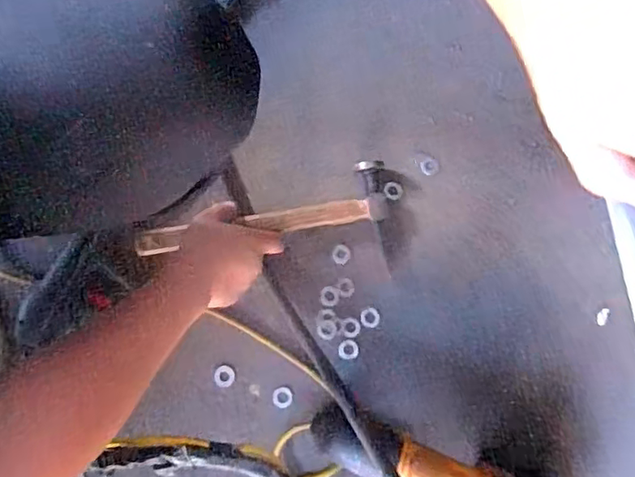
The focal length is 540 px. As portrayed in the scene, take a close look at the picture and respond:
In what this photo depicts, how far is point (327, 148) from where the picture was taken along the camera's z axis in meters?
0.696

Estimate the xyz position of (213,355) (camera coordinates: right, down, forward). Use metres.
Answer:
(-0.126, 0.139, 0.671)

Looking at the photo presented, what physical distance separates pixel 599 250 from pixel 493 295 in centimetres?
14.5

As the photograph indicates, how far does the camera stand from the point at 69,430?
1.387ft

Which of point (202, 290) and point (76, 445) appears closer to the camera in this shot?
point (76, 445)

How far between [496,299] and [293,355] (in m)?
0.262

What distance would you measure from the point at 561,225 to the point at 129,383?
0.547 m

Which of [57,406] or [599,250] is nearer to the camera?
[57,406]

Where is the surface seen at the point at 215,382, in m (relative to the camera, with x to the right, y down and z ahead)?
(-0.124, 0.170, 0.671)

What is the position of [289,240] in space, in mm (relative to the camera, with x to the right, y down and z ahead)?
(-35, 0, 682)

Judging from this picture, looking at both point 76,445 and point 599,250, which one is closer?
point 76,445

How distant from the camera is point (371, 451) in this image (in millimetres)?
610

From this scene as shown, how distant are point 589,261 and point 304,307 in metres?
0.359

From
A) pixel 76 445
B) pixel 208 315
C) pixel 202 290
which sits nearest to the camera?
pixel 76 445

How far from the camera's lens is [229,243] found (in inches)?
23.45

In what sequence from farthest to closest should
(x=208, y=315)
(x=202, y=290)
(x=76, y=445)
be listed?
1. (x=208, y=315)
2. (x=202, y=290)
3. (x=76, y=445)

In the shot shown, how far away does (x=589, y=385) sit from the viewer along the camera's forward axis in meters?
0.691

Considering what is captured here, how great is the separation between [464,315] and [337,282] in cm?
16.4

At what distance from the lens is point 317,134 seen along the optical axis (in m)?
0.700

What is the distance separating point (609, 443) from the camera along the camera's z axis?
2.222 feet

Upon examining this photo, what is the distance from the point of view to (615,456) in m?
0.673

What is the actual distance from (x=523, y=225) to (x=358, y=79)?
0.932ft

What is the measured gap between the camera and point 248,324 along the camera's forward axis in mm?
677
